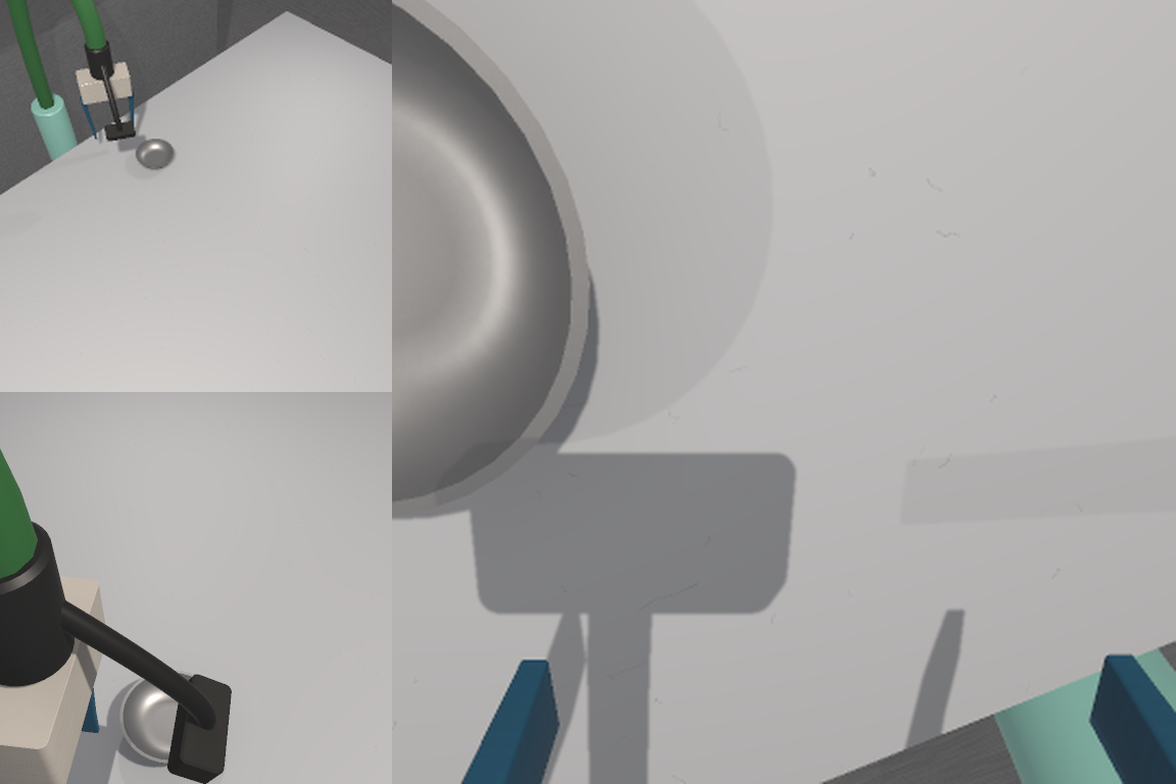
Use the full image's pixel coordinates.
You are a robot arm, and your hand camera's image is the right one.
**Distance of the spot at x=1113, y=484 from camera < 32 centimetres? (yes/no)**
yes

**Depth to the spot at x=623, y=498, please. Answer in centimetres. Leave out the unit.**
15.9

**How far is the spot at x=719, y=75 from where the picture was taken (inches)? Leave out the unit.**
5.0

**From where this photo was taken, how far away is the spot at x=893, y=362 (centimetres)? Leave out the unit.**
15.0

